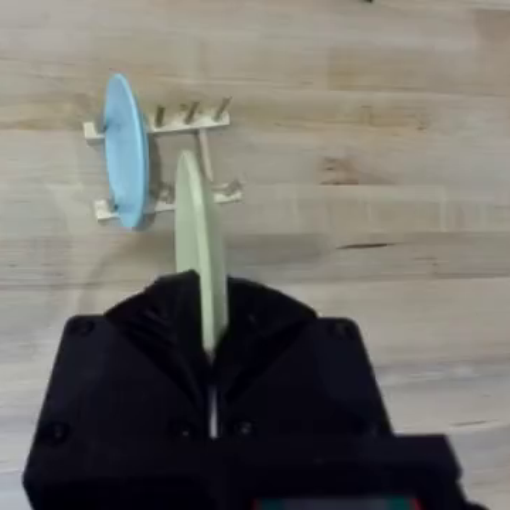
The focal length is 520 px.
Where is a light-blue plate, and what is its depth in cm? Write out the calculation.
Location: (125, 129)
Edge pixels: (123, 76), (130, 228)
Span in pixels = √((130 - 123)² + (228 - 76)²) = 152 px
True span ≈ 10.7 cm
Depth = focal length × true span / span in pixels = 520 × 10.7 / 152 = 36.6 cm
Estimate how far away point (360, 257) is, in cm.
48.5
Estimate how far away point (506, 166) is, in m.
0.519
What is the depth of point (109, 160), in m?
0.434
